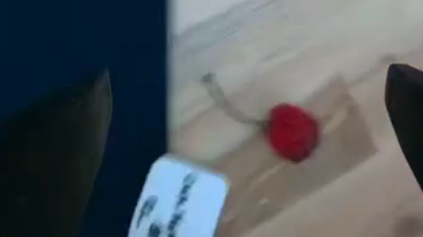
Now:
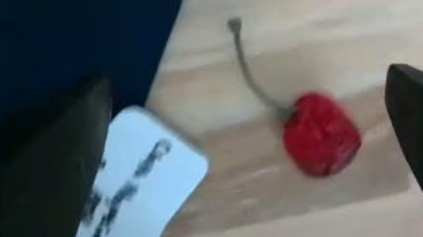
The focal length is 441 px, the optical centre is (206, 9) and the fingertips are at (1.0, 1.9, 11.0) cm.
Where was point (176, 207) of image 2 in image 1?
[216, 221]
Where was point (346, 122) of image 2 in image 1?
[305, 115]
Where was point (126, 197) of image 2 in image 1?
[177, 223]
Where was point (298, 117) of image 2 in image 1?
[273, 124]
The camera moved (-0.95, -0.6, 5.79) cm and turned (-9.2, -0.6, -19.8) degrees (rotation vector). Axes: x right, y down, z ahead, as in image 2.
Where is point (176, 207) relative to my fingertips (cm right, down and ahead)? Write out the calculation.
Same point in image 1: (216, 221)
Lens distortion: small
With the camera's turn undone = (216, 221) rotated by (9.2, 0.6, 19.8) degrees = (163, 133)
Parallax in y = 133 - 207 = -74 px
Pixels from centre = 133 - 9 = 124 px
Depth = (focal length * move down - pixels from centre * move ahead) / parallax = (441 * (-0.6) - 124 * 5.79) / (-74) = (-264.6 - 717.96) / (-74) = -982.56 / (-74) = 13.3 cm
Right of the camera = (x - centre x) * depth / focal length = (176 - 206) * 13.3 / 441 = -0.9 cm
Down from the camera = (y - centre y) * depth / focal length = (207 - 9) * 13.3 / 441 = 6.0 cm
From the fingertips = (right, down, depth) - fingertips = (-0.9, 6.0, 13.3) - (1.0, 1.9, 11.0) = (-1.9, 4.1, 2.3) cm
Would closing now pinch that exact spot? no
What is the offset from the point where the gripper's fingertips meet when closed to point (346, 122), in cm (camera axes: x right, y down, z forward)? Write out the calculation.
Same point in image 1: (305, 115)
Lens distortion: small
With the camera's turn undone = (305, 115) rotated by (9.2, 0.6, 19.8) degrees = (278, 71)
Parallax in x = 278 - 346 = -68 px
Pixels from centre = 278 - 206 = 72 px
Depth = (focal length * move right - pixels from centre * move ahead) / parallax = (441 * (-0.95) - 72 * 5.79) / (-68) = (-418.95 - 416.88) / (-68) = -835.83 / (-68) = 12.3 cm
Right of the camera = (x - centre x) * depth / focal length = (346 - 206) * 12.3 / 441 = 3.9 cm
Down from the camera = (y - centre y) * depth / focal length = (122 - 9) * 12.3 / 441 = 3.2 cm
From the fingertips = (right, down, depth) - fingertips = (3.9, 3.2, 12.3) - (1.0, 1.9, 11.0) = (2.9, 1.3, 1.3) cm
Would closing now pinch that exact spot? maybe
